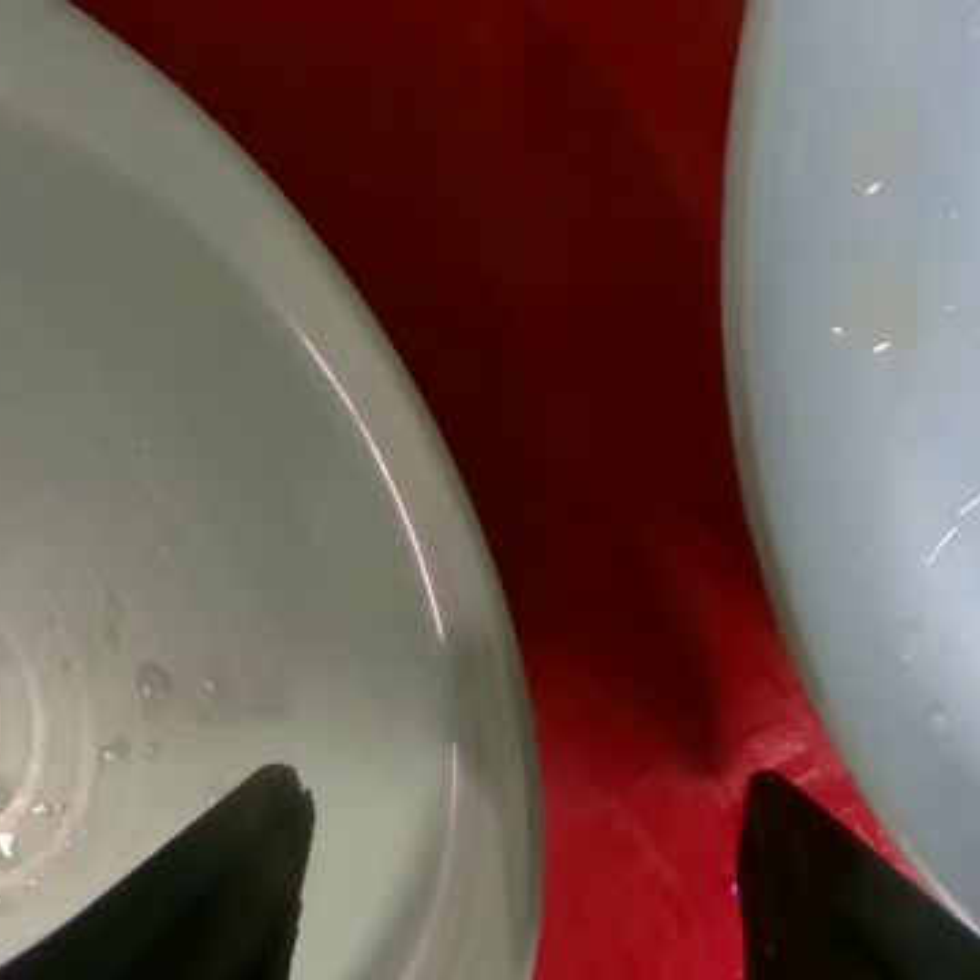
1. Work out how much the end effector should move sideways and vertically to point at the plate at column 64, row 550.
left 57mm; up 18mm
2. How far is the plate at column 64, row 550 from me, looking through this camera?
roughly 112mm
